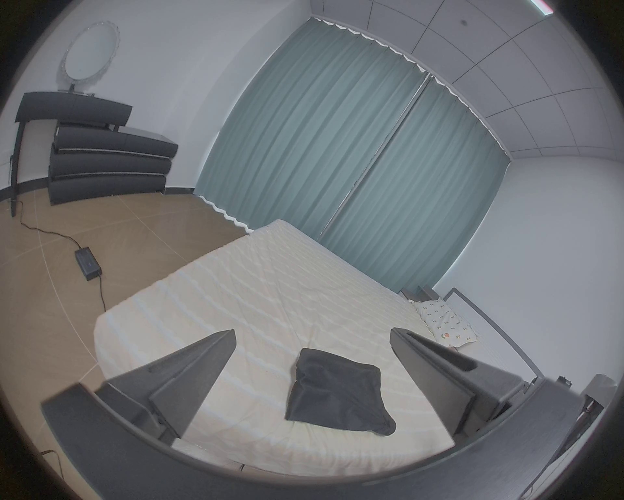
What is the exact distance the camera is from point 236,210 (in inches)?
74.82

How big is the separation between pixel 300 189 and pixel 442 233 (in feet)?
5.846

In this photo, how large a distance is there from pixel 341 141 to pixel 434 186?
3.794 ft

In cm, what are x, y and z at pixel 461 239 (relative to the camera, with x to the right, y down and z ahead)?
(193.8, -13.9, 172.1)

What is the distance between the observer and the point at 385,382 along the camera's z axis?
484mm

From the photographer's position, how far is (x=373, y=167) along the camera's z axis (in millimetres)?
1616

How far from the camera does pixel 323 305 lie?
71.7 cm

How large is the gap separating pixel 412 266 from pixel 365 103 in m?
1.968

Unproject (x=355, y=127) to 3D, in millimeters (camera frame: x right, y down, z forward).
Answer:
(468, -1297, 1506)

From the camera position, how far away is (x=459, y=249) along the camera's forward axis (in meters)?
1.764

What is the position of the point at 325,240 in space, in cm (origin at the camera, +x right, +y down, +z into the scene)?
(15.6, -10.8, 190.3)

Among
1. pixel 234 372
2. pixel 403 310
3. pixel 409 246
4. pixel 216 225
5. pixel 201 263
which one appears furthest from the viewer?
pixel 409 246

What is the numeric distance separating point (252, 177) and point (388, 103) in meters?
1.737

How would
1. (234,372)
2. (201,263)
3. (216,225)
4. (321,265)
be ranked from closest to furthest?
(234,372) → (201,263) → (321,265) → (216,225)

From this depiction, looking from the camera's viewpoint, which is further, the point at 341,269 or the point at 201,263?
the point at 341,269

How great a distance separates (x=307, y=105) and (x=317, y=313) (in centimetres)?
198.9

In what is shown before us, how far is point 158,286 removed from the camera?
0.321 m

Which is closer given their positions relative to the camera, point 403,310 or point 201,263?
point 201,263

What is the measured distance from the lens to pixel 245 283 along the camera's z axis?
1.806ft

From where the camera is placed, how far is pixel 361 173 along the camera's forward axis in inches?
65.12

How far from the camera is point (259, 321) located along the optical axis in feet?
1.484

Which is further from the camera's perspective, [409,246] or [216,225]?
[409,246]

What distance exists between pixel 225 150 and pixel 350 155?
1.448 m
